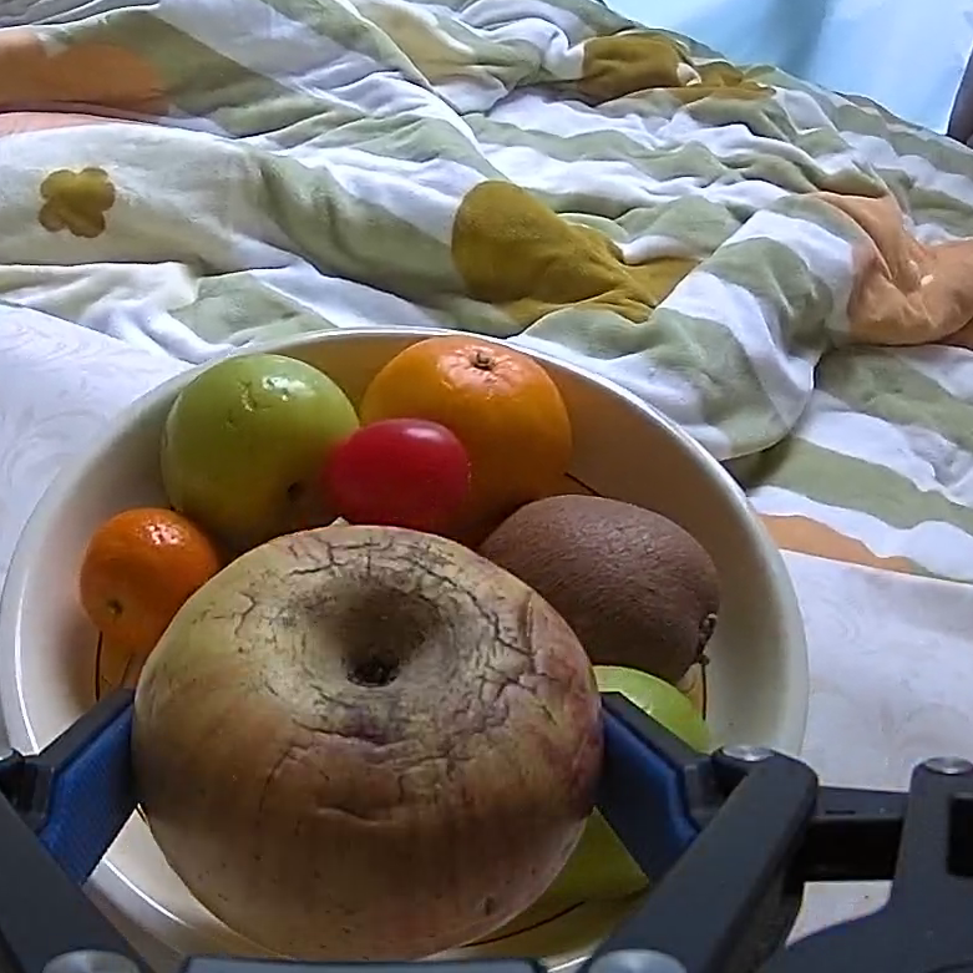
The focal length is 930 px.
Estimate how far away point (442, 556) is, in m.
0.13
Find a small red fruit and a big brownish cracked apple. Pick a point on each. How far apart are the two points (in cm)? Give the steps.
Small red fruit: at (395, 475), depth ≈ 21.2 cm
Big brownish cracked apple: at (368, 743), depth ≈ 10.4 cm
Offset across the image ≈ 3.3 cm
Depth offset = 21.2 - 10.4 = 10.8 cm
Total distance = √(offset across the image² + depth offset²) = √(3.3² + 10.8²) = 11.3 cm
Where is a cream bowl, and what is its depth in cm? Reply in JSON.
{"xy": [31, 593], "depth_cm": 21.2}
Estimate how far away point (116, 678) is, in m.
0.22
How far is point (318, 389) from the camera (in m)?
0.23
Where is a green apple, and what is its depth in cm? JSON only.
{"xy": [256, 450], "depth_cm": 22.6}
